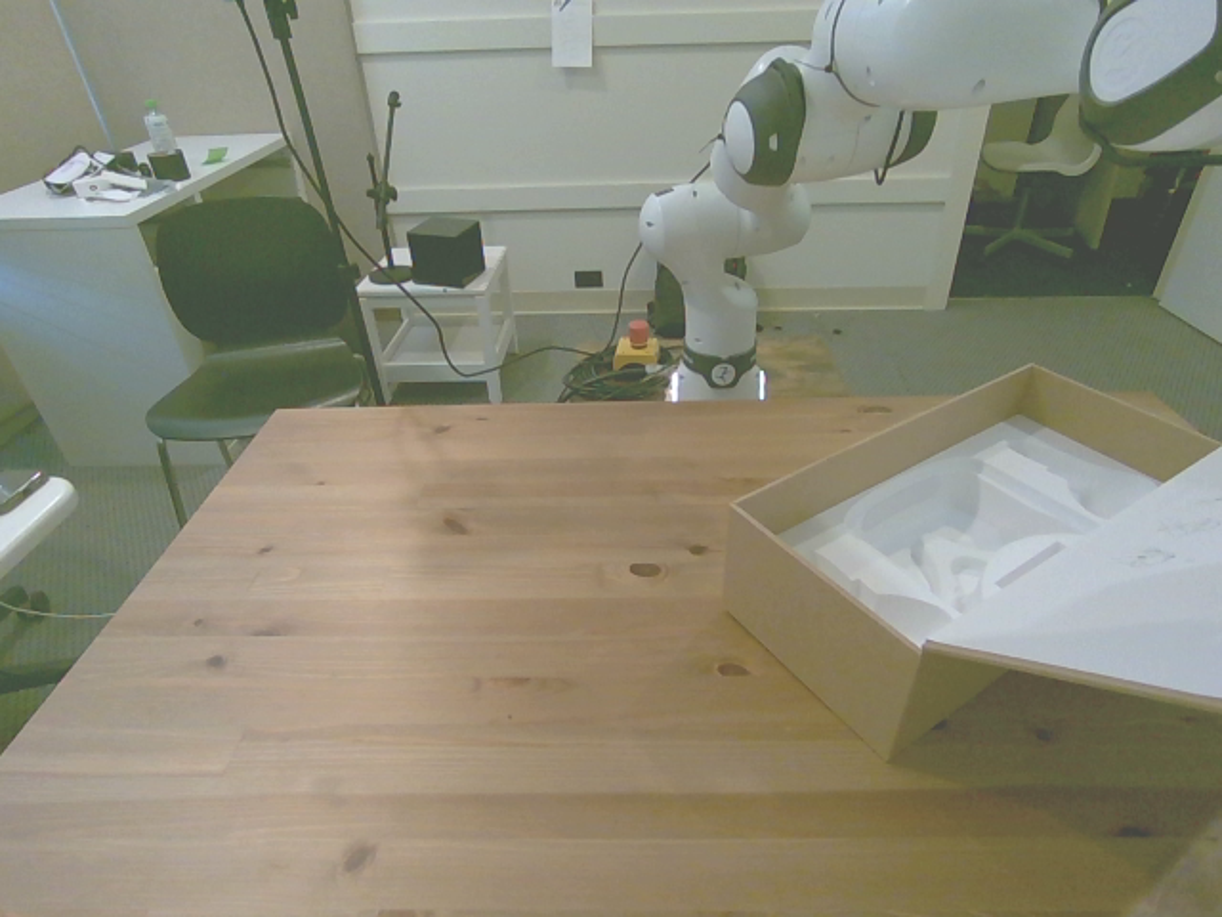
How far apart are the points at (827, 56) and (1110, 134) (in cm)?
31.4
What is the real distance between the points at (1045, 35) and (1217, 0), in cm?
22.0
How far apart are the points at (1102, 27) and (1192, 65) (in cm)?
6.3
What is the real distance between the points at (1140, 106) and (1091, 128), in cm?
4.1
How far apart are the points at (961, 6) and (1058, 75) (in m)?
0.089
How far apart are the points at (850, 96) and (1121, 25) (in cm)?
30.7
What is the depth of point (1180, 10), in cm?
36.2
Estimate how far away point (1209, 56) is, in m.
0.354
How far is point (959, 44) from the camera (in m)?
0.553
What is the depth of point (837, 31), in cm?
63.7
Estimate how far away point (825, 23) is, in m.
0.659
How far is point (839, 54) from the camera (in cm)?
64.2
